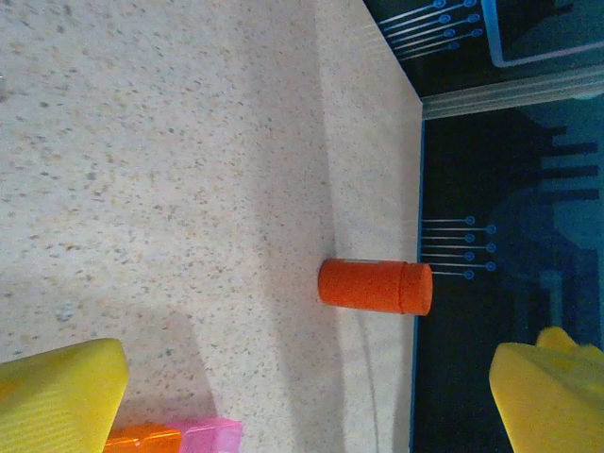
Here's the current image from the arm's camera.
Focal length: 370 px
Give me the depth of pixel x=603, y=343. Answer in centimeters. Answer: 60.4 cm
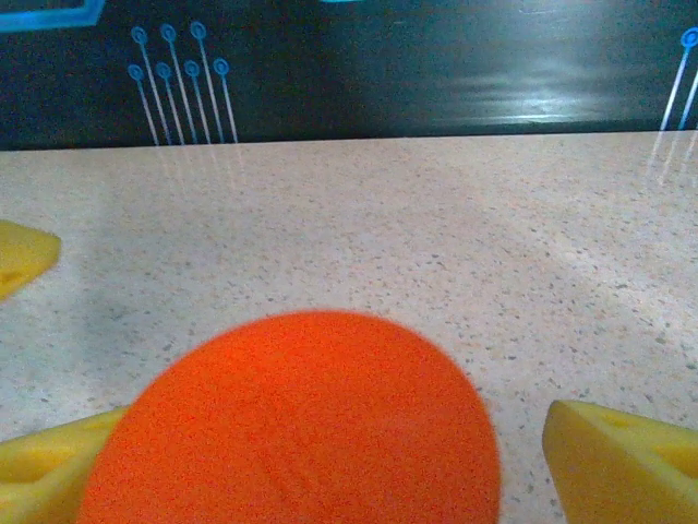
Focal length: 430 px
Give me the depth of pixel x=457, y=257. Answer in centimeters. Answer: 28.1 cm
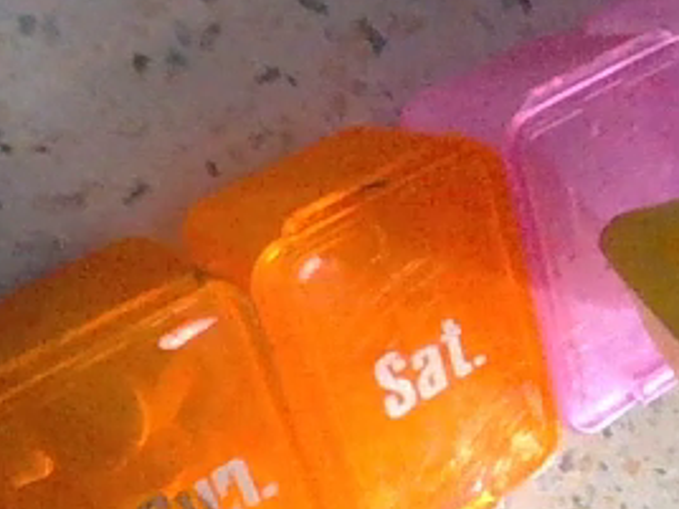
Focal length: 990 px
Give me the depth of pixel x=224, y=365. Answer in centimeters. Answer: 8.6 cm
